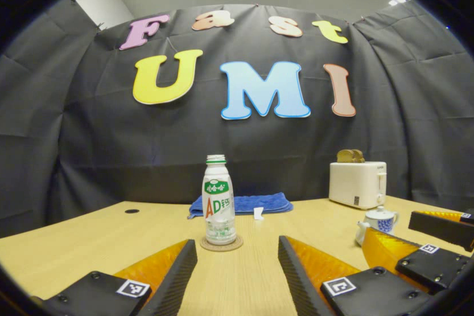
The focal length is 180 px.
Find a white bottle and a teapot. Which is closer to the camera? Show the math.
White bottle: at (218, 200), depth: about 34.5 cm
Teapot: at (377, 222), depth: about 23.3 cm
Compare the depths: 23.3 < 34.5
Answer: teapot
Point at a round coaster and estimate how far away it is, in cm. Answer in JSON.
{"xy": [227, 247], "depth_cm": 35.4}
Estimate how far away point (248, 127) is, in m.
0.700
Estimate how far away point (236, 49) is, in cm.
70.4
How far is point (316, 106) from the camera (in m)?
0.695
